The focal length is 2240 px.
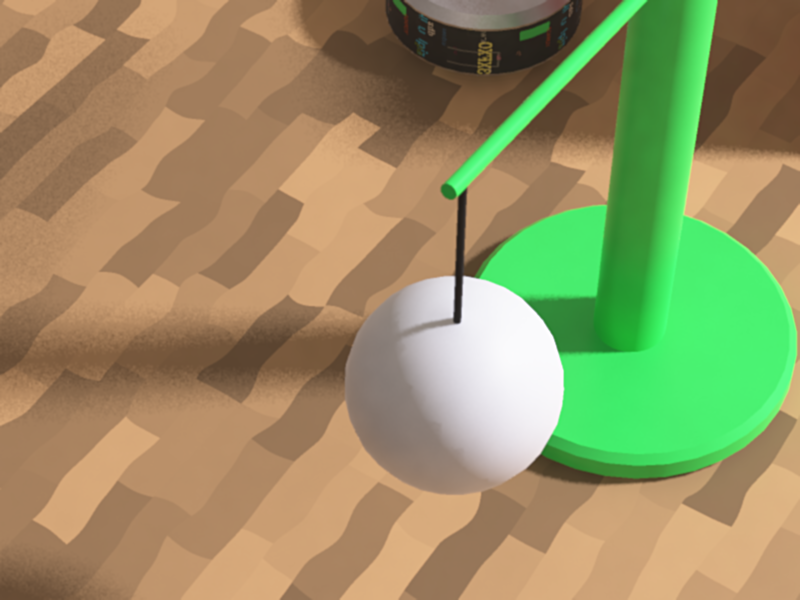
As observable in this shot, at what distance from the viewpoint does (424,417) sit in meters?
0.651

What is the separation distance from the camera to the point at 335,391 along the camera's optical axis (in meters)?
0.841

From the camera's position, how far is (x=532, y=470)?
0.819 metres

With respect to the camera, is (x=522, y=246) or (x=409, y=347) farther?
(x=522, y=246)

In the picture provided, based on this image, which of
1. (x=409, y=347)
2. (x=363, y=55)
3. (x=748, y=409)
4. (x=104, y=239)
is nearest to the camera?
(x=409, y=347)

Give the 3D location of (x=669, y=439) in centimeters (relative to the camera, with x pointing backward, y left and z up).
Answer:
(-81.1, -9.8, -5.1)

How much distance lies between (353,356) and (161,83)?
12.01 inches

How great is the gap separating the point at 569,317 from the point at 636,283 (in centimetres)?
4.8

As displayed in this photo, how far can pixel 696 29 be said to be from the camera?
2.332 feet

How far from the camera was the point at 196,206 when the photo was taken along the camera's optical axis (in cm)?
90.0

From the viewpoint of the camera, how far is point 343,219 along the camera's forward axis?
2.940 feet

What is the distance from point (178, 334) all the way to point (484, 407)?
9.27 inches

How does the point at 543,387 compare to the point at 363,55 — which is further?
the point at 363,55

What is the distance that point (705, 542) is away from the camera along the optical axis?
0.799m

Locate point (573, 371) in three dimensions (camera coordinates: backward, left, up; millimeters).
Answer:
(-830, -64, -27)

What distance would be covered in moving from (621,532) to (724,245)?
13.3 cm

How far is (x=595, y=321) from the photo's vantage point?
2.754 ft

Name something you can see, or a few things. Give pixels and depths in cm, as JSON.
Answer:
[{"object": "ball", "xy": [453, 386], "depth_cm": 64.9}]
